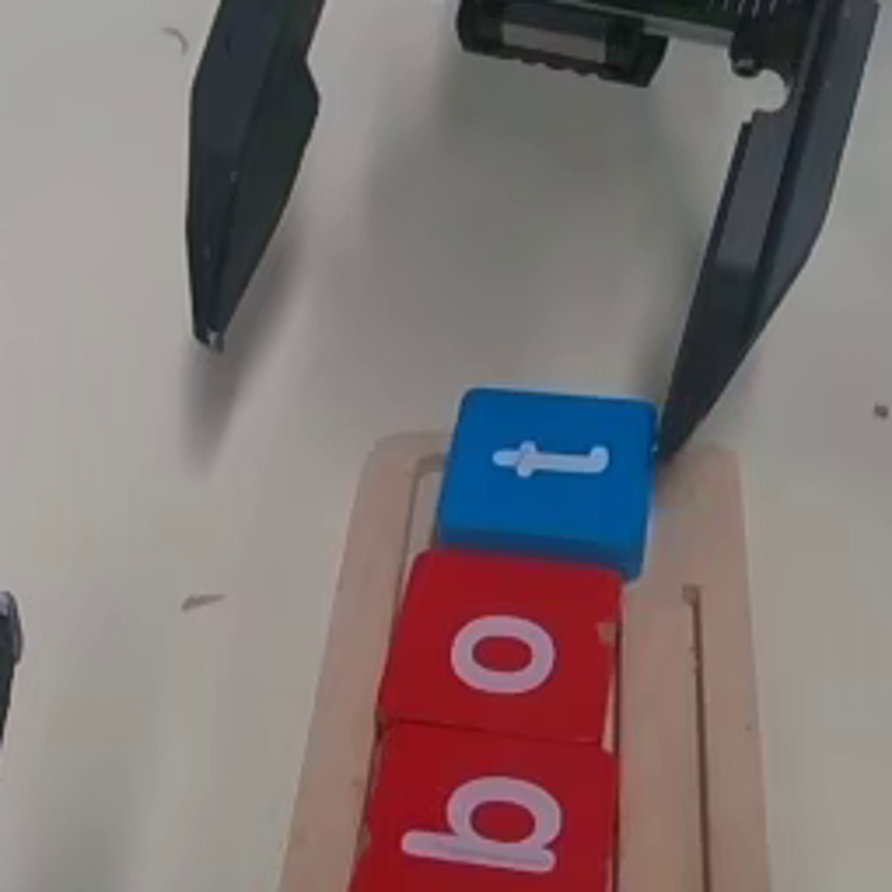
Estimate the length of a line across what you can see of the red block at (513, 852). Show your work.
Physical size ≈ 3.0 cm
Opposite edges: (365, 834), (611, 864)
Size in the image = sqrt((611 - 365)^2 + (864 - 834)^2) = 248 px
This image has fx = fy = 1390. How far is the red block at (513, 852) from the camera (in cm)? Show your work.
Distance = focal length * physical size / size in the image = 1390 * 3.0 / 248 = 16.8 cm
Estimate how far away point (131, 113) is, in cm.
31.9
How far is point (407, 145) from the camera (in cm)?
30.1
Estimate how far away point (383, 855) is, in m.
0.17
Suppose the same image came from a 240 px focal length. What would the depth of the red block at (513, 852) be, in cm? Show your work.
Distance = focal length * physical size / size in the image = 240 * 3.0 / 248 = 2.9 cm
